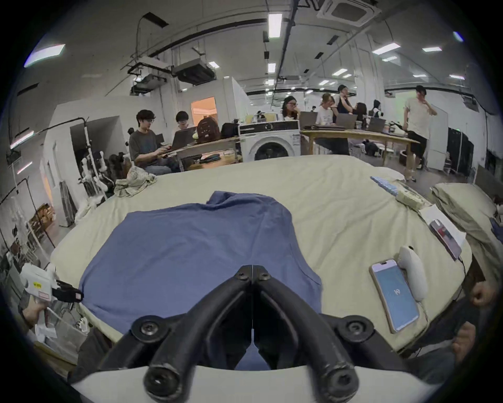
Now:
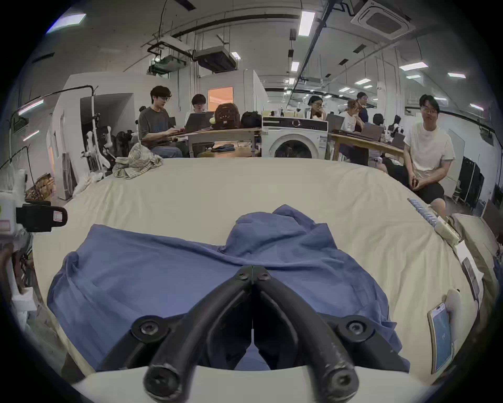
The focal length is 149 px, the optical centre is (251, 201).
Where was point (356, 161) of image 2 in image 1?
[337, 151]
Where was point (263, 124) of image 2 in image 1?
[240, 133]
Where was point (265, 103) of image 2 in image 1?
[249, 107]
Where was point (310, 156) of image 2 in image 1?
[287, 154]
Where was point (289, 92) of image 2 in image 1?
[271, 93]
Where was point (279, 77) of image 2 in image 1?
[259, 80]
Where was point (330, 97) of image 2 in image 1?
[311, 92]
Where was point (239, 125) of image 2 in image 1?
[219, 137]
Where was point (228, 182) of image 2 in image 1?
[209, 188]
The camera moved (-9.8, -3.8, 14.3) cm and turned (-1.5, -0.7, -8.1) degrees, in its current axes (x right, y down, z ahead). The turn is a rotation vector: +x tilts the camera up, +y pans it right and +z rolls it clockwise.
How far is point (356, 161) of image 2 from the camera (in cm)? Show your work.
Match in image 1: (337, 151)
Lens distortion: too large to triangulate
Depth ~ 180.3 cm
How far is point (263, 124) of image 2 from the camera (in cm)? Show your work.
Match in image 1: (240, 133)
Lens distortion: too large to triangulate
Depth ~ 117.4 cm
